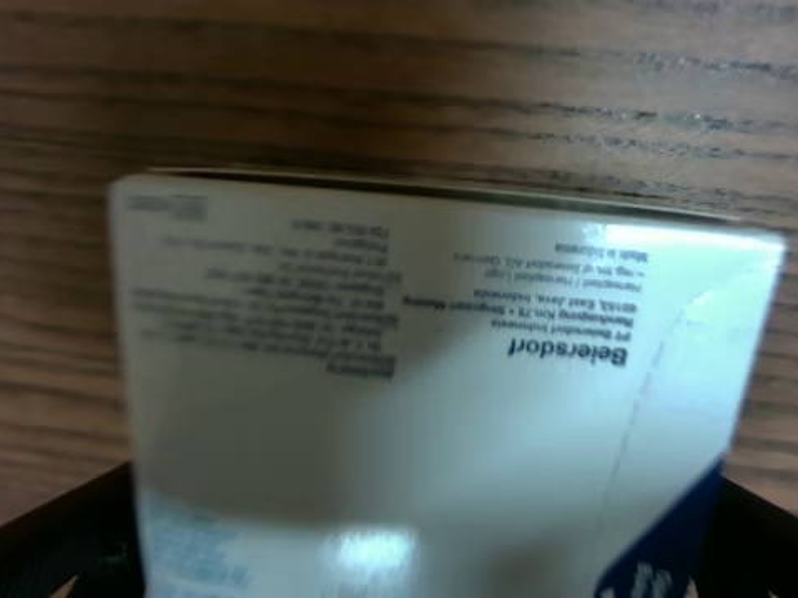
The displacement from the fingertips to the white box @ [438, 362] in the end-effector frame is 0.3 cm to the right, 3.6 cm up and 1.4 cm back.
